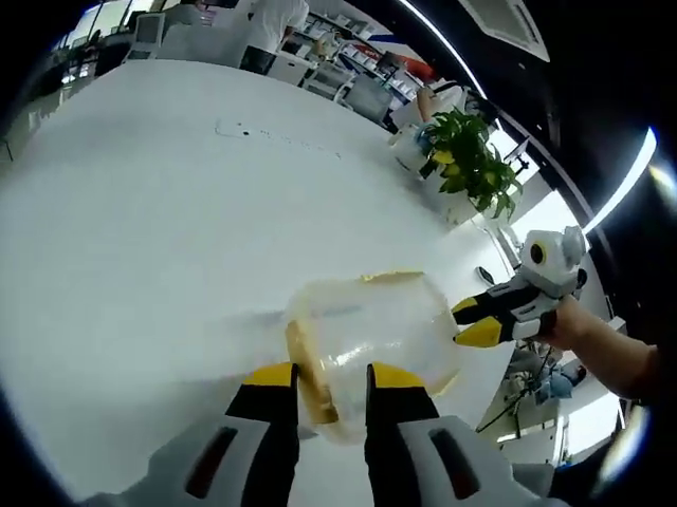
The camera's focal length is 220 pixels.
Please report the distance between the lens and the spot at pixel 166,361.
Its depth is about 4.5 in.
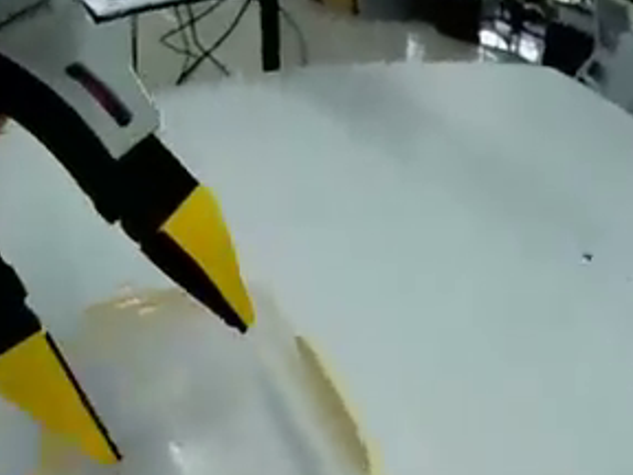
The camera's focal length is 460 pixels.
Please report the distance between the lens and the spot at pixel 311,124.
Its depth is about 21.1 in.
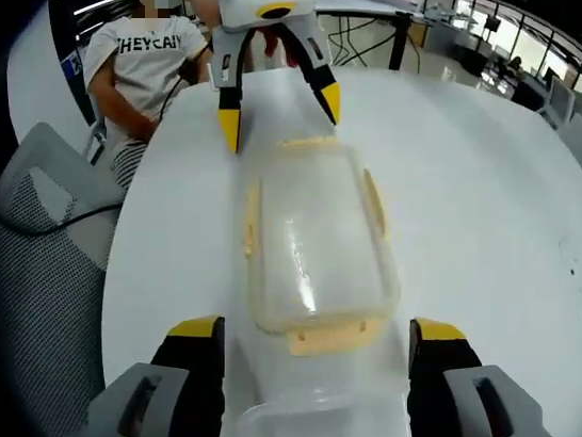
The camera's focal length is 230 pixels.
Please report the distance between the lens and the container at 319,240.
Its depth is about 7.1 in.
